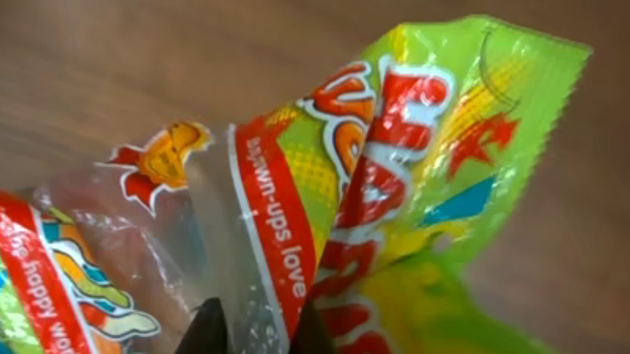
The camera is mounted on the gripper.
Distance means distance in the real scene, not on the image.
How far is pixel x=292, y=162 from pixel x=227, y=55? 29.3 centimetres.
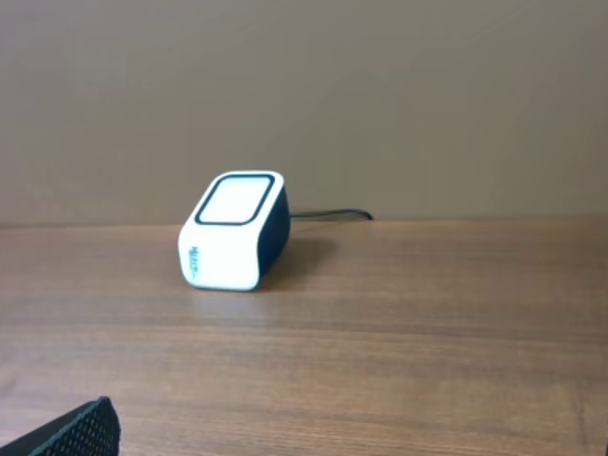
How far is pixel x=230, y=291 from pixel x=310, y=47? 28.3 centimetres.
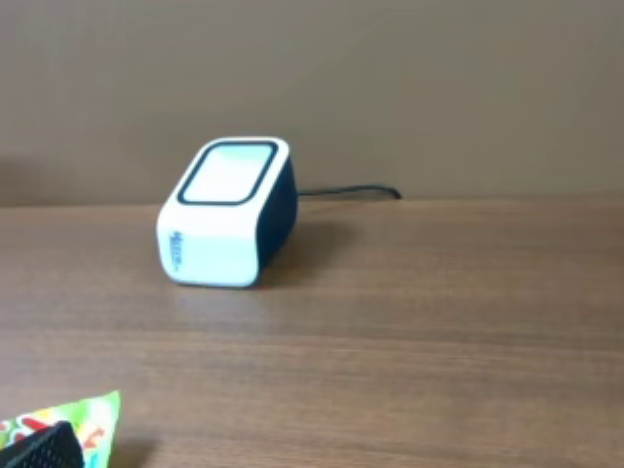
How far is pixel x=567, y=293 from pixel x=224, y=202? 27.6 centimetres.
